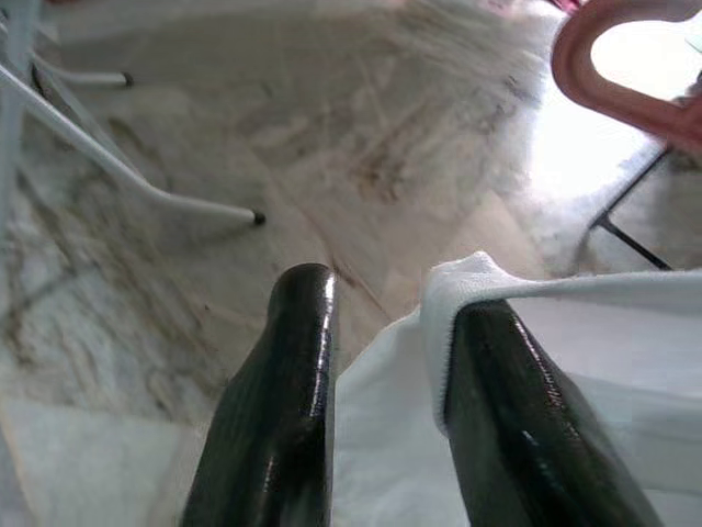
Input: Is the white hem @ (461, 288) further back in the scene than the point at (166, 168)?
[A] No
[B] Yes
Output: A
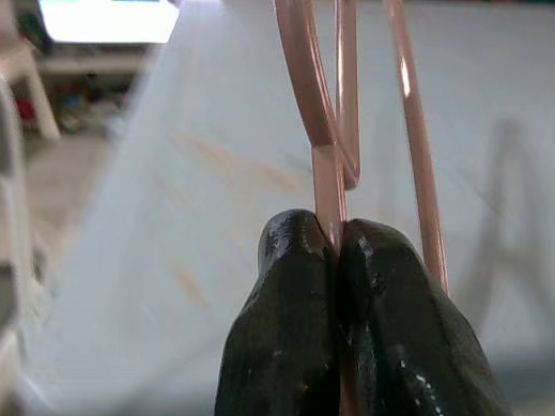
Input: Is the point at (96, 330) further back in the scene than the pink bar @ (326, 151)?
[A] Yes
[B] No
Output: A
